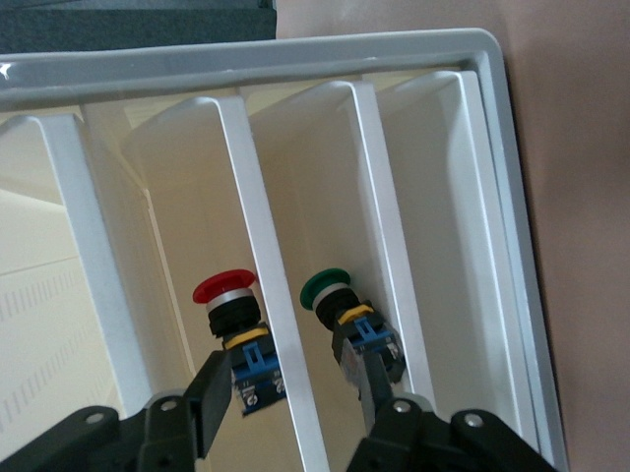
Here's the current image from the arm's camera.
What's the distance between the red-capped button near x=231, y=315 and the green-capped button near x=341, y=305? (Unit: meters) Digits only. 0.068
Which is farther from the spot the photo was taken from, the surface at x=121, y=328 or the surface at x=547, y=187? surface at x=547, y=187
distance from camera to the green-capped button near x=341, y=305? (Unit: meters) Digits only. 0.241
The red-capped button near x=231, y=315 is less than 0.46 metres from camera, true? yes
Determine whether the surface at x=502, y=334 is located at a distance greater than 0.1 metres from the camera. yes
